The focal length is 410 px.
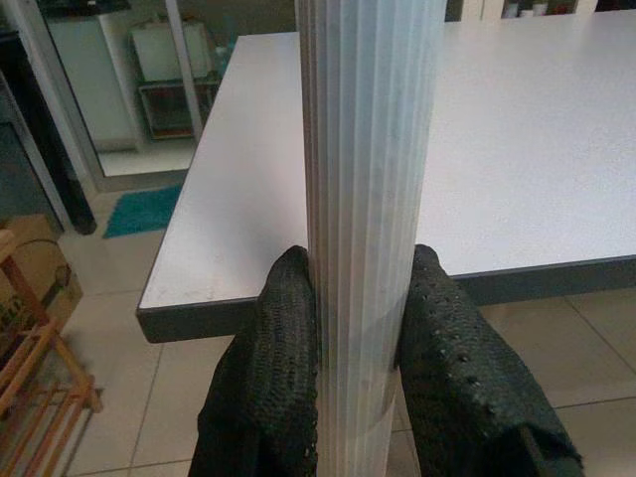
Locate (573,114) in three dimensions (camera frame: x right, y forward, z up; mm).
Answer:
(198, 303, 94)

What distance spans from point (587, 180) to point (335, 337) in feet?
0.676

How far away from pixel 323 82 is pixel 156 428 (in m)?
0.970

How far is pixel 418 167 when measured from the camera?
0.066m

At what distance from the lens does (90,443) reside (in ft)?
2.735

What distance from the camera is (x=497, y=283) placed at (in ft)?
0.532

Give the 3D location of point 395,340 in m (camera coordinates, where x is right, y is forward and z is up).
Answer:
(0.016, 0.082, -0.021)

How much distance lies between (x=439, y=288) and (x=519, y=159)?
0.206m

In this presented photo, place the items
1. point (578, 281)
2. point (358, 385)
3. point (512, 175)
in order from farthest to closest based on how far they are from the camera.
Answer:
point (512, 175) > point (578, 281) > point (358, 385)

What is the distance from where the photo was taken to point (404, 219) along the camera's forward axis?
68 millimetres

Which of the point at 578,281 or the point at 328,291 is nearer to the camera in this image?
the point at 328,291

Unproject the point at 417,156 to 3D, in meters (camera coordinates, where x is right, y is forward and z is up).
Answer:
(0.016, 0.065, 0.013)

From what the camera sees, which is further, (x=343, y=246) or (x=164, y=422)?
(x=164, y=422)

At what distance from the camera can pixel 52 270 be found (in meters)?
1.083

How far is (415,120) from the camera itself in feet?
0.203

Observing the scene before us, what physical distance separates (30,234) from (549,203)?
3.898 feet

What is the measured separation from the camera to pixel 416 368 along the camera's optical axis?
0.070 meters

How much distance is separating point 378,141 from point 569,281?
0.147 meters

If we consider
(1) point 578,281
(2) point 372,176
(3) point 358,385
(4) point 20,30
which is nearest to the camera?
(2) point 372,176

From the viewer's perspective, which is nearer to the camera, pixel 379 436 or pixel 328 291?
pixel 328 291

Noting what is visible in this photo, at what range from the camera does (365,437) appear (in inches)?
3.93

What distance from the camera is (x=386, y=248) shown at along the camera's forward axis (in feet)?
0.226
